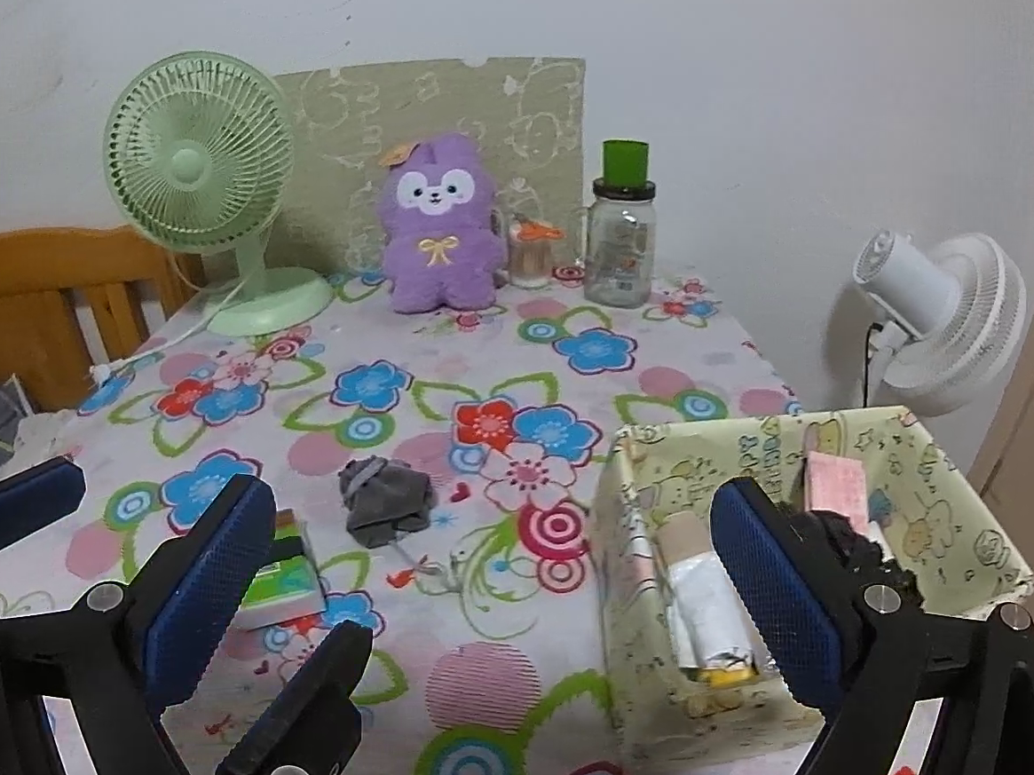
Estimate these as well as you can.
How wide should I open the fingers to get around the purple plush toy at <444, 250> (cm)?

13 centimeters

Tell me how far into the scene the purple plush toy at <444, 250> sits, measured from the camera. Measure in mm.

603 millimeters

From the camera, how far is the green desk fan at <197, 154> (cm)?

45 centimeters

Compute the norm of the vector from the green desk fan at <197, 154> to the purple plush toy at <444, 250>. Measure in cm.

29 centimeters

